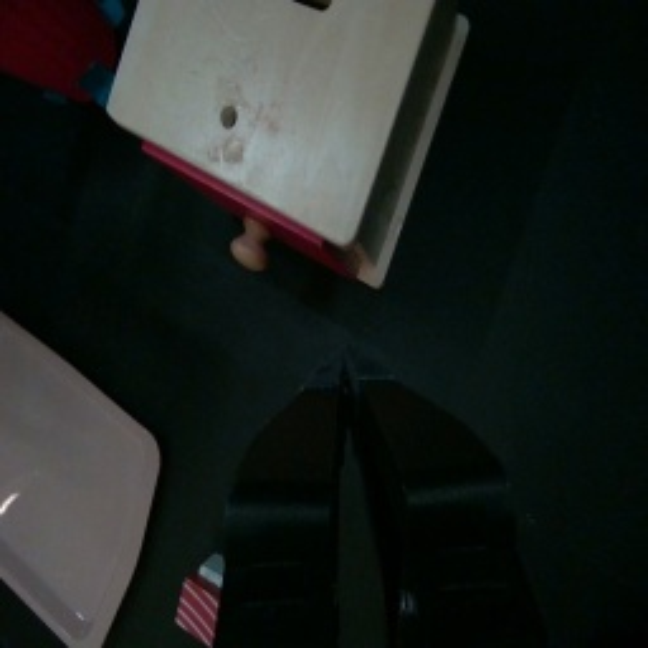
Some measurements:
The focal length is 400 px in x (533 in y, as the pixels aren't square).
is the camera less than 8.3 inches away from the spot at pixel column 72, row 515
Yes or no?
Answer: No.
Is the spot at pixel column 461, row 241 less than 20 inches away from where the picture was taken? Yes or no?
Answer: Yes.
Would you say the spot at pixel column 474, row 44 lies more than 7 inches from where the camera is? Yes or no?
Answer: Yes.
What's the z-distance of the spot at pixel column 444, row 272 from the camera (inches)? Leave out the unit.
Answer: 10.9
